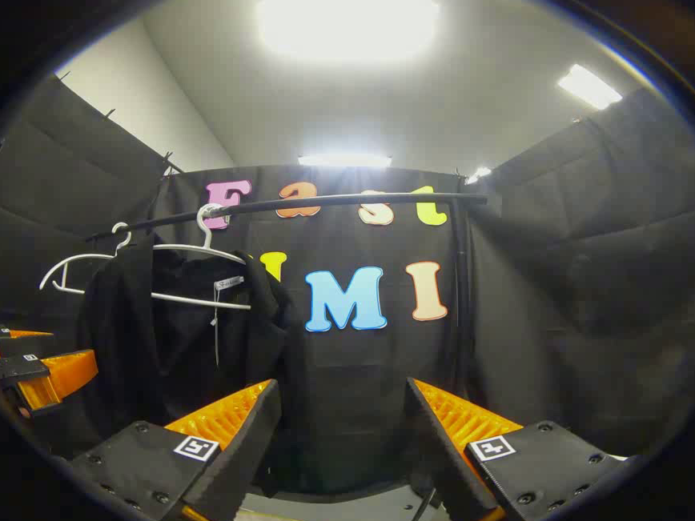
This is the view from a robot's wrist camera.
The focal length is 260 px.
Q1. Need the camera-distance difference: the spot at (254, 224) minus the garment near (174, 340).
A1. Around 86.5cm.

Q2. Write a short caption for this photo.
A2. Robot grippers facing a clothes rail and colorful letters

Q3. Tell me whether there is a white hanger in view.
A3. Yes, there is

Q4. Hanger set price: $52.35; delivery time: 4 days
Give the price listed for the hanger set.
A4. The hanger set is priced at $52.35.

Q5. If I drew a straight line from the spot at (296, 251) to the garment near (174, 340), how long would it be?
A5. Around 84.7cm.

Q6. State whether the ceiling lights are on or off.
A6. Switched on

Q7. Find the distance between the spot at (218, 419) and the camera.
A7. Around 8.7cm.

